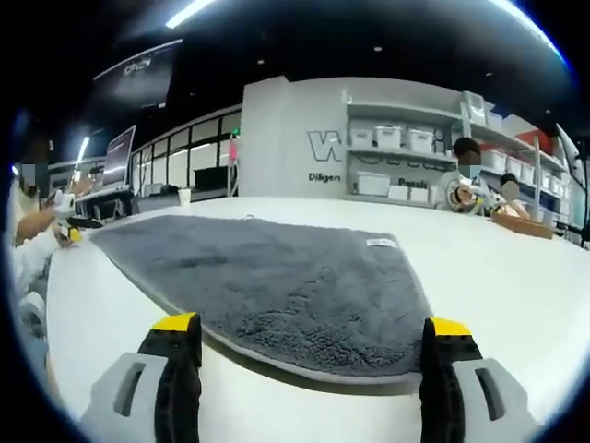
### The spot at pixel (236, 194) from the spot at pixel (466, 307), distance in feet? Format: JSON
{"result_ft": 10.7}

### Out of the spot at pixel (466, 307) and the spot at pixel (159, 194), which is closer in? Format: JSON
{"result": "spot at pixel (466, 307)"}

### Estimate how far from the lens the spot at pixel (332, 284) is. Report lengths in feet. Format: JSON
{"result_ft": 0.6}

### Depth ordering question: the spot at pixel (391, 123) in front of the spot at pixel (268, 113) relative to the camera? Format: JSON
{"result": true}

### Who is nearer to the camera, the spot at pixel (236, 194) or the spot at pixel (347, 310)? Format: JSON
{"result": "spot at pixel (347, 310)"}

